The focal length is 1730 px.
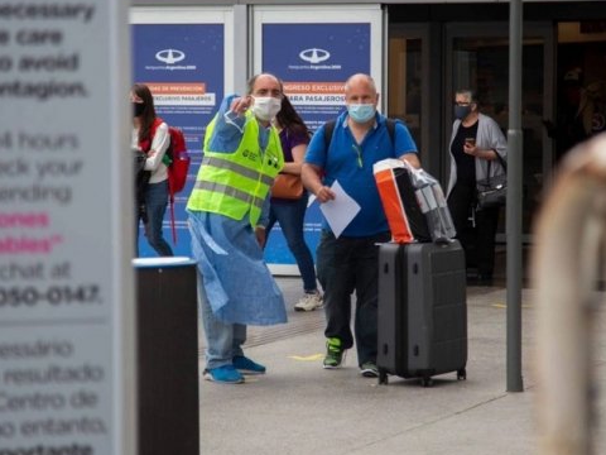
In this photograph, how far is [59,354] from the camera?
10.00ft

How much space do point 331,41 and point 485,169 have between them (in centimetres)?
185

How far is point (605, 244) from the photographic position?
1.79 meters

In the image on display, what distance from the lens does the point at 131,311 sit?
308cm

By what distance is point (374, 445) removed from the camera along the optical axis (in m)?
8.02

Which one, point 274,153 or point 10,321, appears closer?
point 10,321

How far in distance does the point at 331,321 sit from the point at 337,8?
6.05 m

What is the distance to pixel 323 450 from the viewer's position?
795cm

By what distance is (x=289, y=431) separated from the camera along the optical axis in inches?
334

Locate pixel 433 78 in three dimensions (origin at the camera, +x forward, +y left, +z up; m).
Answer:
(18.08, -1.37, 1.55)

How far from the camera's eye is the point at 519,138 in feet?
30.9

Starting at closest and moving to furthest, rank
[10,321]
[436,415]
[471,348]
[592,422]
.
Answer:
[592,422]
[10,321]
[436,415]
[471,348]

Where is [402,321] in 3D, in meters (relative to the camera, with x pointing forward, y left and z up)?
(9.84, -0.56, -0.53)

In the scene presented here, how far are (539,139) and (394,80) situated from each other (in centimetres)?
200

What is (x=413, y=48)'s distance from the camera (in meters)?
18.1

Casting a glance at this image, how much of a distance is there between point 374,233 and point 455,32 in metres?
8.08

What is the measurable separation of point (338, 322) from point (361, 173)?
92cm

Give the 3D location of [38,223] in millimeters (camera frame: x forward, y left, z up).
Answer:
(3038, 465, 8)

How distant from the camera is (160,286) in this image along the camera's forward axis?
19.8ft

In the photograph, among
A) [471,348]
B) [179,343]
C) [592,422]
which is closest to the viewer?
[592,422]

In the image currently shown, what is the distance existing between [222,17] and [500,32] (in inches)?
129

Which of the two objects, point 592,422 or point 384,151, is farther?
point 384,151

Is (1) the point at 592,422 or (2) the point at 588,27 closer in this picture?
(1) the point at 592,422
